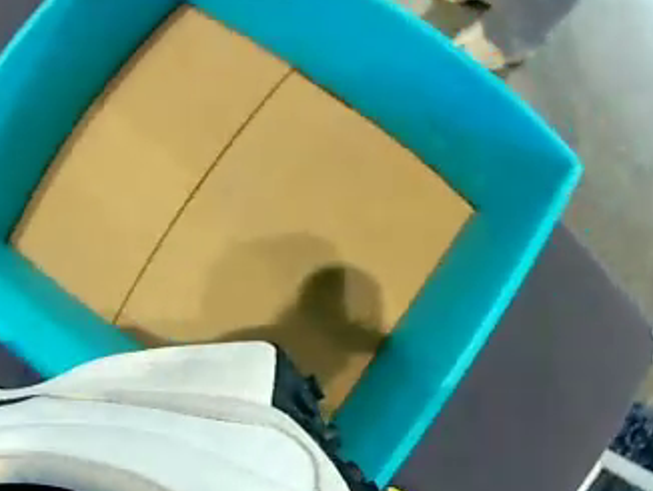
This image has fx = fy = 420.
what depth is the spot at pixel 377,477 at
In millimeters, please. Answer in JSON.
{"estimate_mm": 215}
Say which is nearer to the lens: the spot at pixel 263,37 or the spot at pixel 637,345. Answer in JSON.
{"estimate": "spot at pixel 263,37"}
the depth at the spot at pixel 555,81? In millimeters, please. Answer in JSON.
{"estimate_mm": 1309}
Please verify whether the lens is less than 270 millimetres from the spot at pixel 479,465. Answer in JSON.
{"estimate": false}
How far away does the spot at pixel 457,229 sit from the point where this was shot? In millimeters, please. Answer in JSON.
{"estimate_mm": 370}
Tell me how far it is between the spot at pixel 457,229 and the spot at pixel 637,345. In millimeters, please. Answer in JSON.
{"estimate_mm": 286}
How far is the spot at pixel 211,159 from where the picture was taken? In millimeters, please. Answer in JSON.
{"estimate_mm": 350}
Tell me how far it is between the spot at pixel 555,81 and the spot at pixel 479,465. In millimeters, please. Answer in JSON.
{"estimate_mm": 1440}
